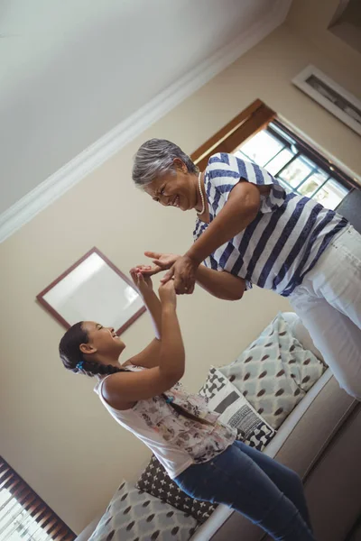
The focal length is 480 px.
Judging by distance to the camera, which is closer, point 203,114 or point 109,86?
point 109,86

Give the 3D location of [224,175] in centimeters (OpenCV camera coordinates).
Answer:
(13, -28, 139)

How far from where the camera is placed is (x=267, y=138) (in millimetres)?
3242

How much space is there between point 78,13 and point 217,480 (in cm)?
189

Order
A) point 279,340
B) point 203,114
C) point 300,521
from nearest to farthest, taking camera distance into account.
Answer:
1. point 300,521
2. point 279,340
3. point 203,114

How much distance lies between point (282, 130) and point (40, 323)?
2005mm

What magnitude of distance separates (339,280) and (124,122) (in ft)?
6.24

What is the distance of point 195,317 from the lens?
9.21 feet

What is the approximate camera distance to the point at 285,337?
99.0 inches

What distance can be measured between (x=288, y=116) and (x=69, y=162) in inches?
59.5

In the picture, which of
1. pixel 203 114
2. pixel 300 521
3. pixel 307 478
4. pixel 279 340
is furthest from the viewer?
pixel 203 114

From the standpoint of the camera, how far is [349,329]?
1.51m

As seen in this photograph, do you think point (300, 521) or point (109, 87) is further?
point (109, 87)

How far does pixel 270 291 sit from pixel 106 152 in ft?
4.25

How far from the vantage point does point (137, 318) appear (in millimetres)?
2721

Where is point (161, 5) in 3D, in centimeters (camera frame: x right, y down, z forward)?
(-9, -136, 245)

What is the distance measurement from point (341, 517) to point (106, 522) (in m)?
1.00

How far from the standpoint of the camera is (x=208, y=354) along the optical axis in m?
2.75

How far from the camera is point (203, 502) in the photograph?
210 cm

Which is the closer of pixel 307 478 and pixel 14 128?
pixel 307 478

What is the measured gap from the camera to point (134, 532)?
1981mm

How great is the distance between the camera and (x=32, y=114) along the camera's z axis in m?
2.16

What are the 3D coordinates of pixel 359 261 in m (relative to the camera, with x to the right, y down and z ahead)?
(0.53, -0.03, 1.40)
